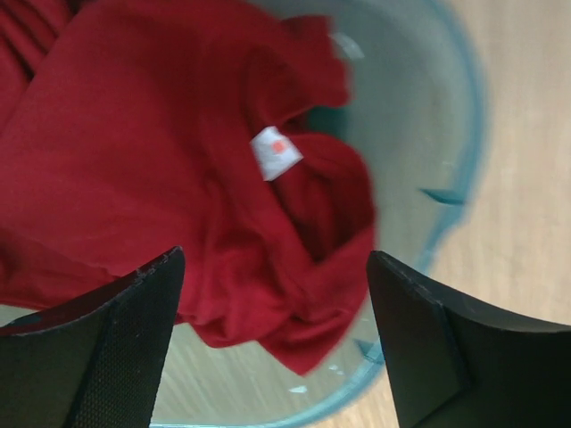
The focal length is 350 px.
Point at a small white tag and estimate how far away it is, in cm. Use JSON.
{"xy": [277, 153], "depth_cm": 20.1}
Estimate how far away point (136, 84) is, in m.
0.181
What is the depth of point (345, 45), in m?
0.197
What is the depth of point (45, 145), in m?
0.185
